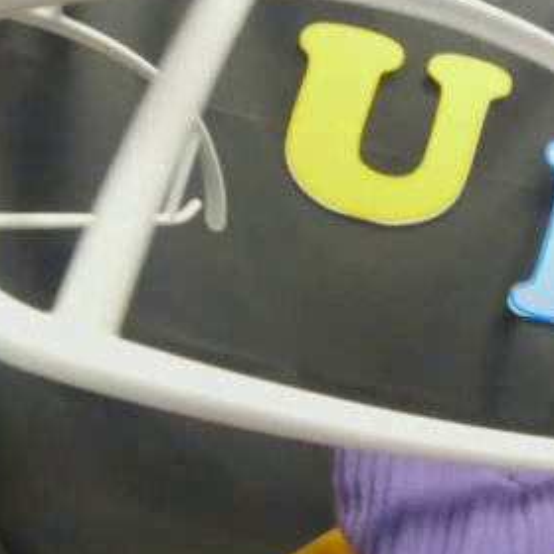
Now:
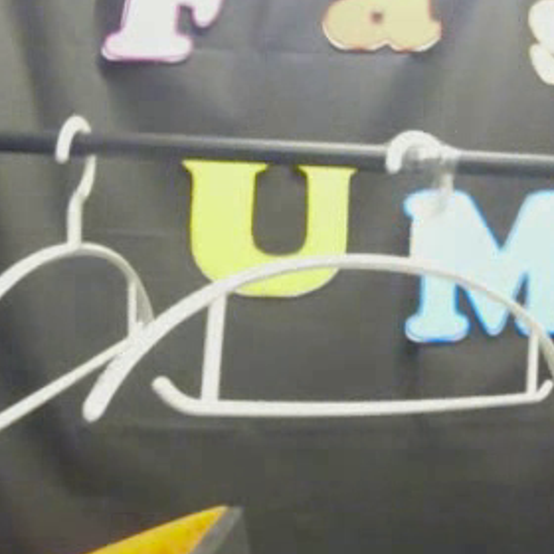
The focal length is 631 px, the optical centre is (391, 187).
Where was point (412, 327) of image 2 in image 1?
[517, 296]
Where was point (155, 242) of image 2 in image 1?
[248, 128]
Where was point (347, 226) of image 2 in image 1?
[473, 159]
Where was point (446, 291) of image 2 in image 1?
out of view
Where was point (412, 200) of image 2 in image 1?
out of view
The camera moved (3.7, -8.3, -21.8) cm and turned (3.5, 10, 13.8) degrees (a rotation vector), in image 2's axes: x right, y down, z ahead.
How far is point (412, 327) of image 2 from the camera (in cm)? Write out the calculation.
Match in image 1: (517, 296)
Lens distortion: too large to triangulate
Depth ≈ 113.7 cm
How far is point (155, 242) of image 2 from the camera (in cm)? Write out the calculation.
Match in image 1: (248, 128)
Lens distortion: too large to triangulate
Depth ≈ 109.3 cm
